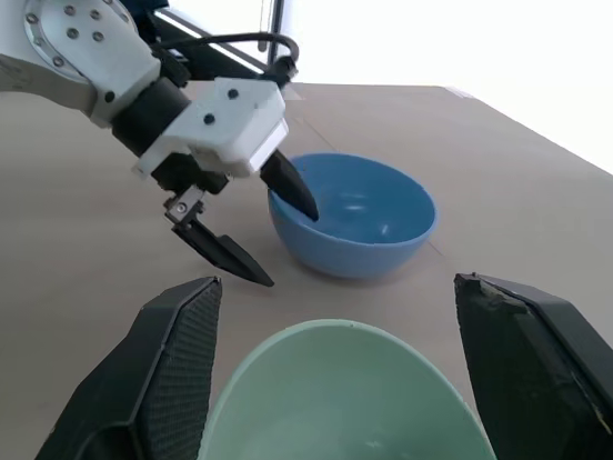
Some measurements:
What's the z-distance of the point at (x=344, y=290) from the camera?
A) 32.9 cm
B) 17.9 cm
A)

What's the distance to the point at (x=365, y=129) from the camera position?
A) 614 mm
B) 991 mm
A)

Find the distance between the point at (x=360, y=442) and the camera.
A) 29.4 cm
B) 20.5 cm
B)

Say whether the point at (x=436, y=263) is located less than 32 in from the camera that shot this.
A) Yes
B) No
A)

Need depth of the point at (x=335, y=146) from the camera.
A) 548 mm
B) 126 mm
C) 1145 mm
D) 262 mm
A)

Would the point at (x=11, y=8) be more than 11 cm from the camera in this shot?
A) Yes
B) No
A)

